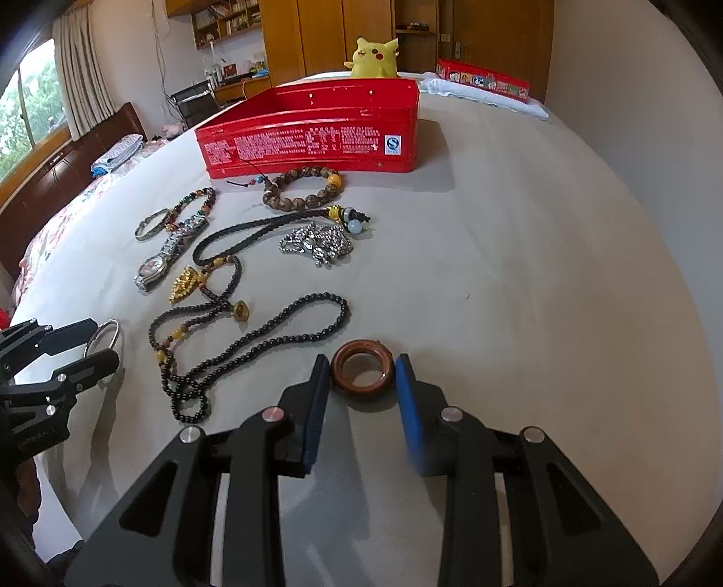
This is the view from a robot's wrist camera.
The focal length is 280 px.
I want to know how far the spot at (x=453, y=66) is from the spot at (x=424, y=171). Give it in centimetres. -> 55.7
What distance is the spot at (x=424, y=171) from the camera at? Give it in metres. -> 0.248
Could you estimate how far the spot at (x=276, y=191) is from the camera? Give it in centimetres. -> 23.2
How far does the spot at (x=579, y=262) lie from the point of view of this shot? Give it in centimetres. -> 16.9
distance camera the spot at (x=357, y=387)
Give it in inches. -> 4.6
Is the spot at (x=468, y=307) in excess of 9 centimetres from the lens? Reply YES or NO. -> YES
